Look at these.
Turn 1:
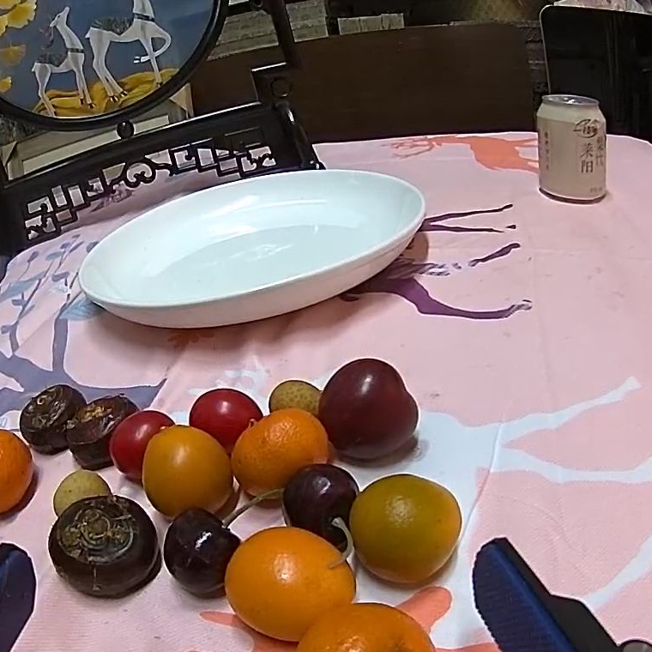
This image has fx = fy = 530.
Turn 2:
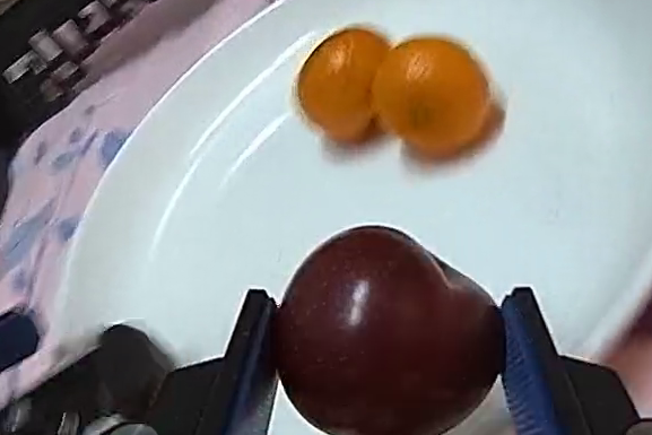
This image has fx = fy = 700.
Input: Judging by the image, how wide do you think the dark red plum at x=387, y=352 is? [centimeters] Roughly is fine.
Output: 4
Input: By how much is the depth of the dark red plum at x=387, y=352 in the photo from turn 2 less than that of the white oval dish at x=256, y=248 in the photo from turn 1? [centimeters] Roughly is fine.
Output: 30
